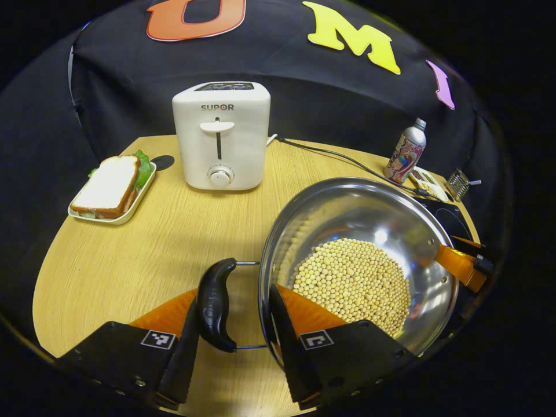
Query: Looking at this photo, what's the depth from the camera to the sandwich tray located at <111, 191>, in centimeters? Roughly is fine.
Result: I'd estimate 17 cm.
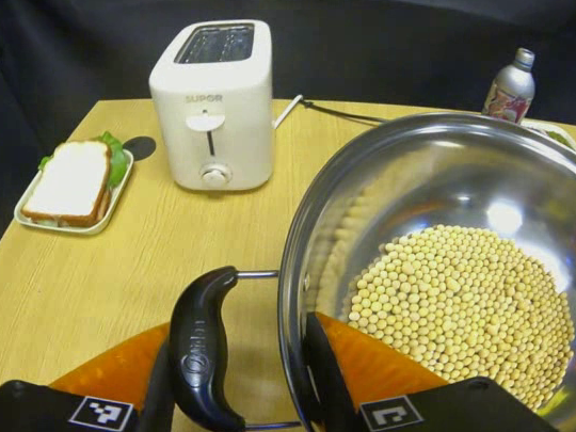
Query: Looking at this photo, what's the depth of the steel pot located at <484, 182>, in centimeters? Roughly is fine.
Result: I'd estimate 21 cm.
